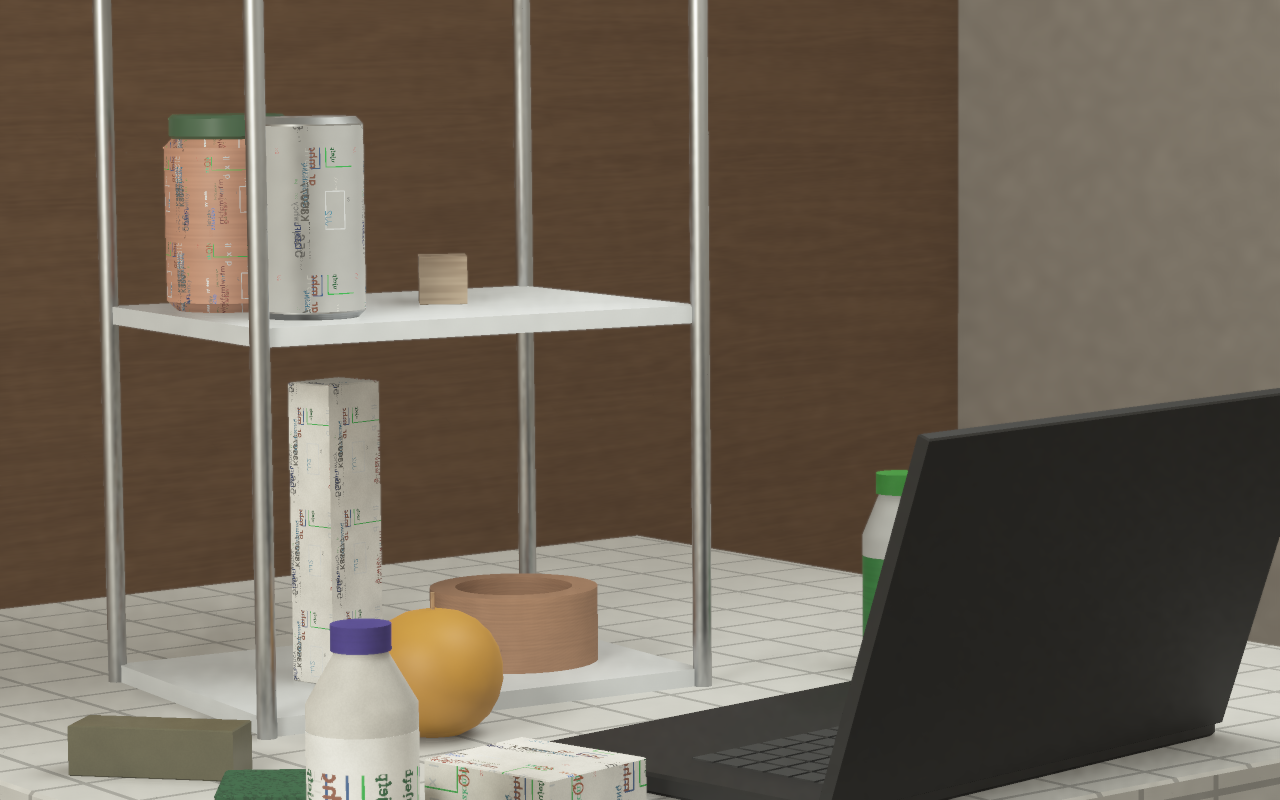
Prompt: Which is further into the scene, the box seen at (333, 512) or the laptop seen at (1020, 615)?
Response: The box

Prompt: If you measured straight from the block seen at (158, 747) to the box seen at (333, 512) with a ruler, what would you get?
Response: About 0.26m

Prompt: What distance is the block seen at (158, 747) from the camera at?
Response: About 1.96m

Prompt: What is the depth value of the spot at pixel (1074, 663)?
Response: About 1.93m

Prompt: What's the depth to the spot at pixel (265, 524)?
Response: About 2.06m

Prompt: Is the spot at pixel (533, 99) out past 10m from the camera? Reply YES or NO.
Response: NO

